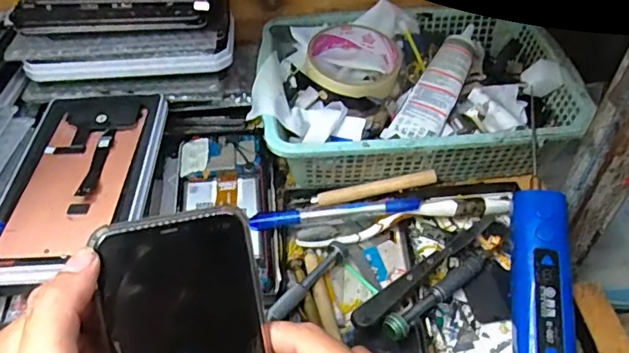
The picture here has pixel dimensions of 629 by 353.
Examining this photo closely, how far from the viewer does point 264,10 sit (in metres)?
0.50

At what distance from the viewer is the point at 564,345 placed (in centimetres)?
31.5

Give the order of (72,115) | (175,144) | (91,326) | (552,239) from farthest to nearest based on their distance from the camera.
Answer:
(175,144) > (72,115) > (552,239) > (91,326)

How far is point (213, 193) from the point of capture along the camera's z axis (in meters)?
0.42

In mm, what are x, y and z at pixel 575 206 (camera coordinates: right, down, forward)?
(179, 21, 353)

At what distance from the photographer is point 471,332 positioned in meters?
0.36

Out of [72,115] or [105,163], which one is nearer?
[105,163]

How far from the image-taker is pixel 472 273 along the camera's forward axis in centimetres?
37.6

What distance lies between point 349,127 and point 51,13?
0.26m

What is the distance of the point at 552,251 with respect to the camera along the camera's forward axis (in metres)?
0.34

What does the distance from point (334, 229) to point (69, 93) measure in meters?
0.26

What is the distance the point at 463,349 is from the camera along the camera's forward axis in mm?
357

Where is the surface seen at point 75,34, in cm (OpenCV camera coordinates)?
(-19.8, -11.7, 42.6)

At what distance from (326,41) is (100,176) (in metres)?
0.23

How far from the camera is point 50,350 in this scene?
8.09 inches

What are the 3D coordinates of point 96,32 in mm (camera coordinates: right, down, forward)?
(-182, -120, 430)

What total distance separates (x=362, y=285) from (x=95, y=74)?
28.4 cm

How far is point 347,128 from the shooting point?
1.341 ft

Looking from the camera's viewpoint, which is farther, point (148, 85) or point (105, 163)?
point (148, 85)

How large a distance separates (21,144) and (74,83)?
0.07 meters

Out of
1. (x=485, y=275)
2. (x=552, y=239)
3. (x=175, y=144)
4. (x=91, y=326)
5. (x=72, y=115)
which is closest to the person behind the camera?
(x=91, y=326)

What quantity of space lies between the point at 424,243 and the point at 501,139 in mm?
100

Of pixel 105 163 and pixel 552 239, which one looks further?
pixel 105 163
